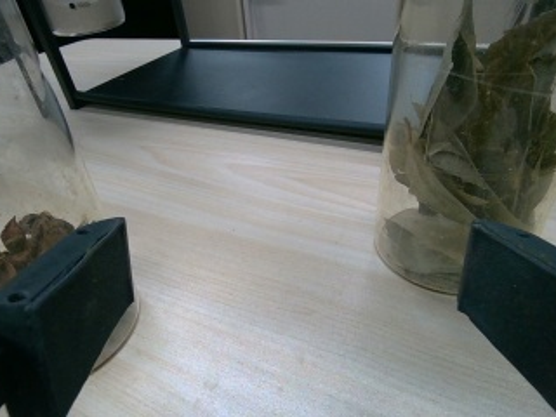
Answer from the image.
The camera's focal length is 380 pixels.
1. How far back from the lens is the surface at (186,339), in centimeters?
Approximately 15.1 cm.
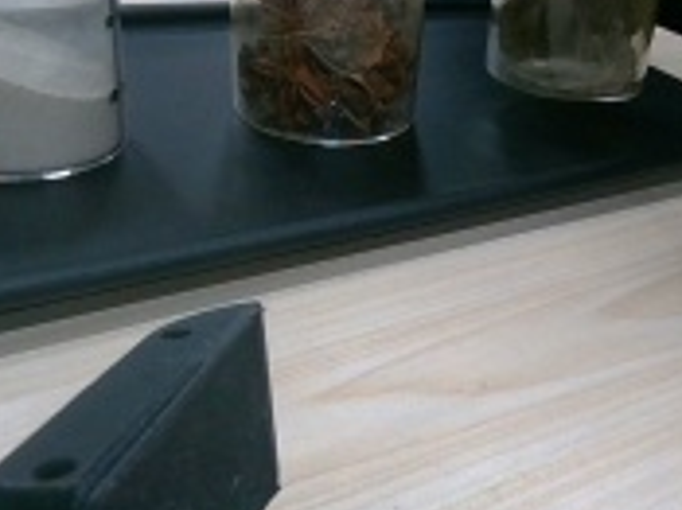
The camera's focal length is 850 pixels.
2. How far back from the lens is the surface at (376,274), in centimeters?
Approximately 24.5 cm.
